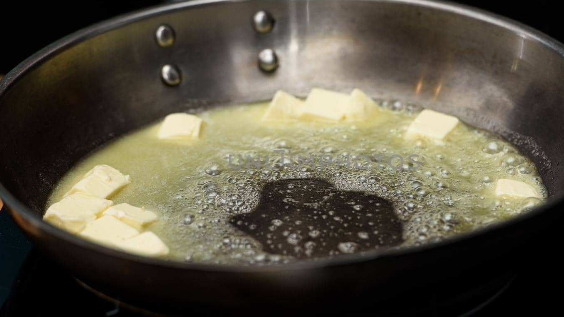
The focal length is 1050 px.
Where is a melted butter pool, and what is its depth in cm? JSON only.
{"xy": [333, 174], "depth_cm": 45.2}
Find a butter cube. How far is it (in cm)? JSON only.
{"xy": [76, 211], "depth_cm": 40.9}
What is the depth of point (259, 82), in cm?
52.8
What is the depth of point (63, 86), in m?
0.469
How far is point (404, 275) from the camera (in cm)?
33.0
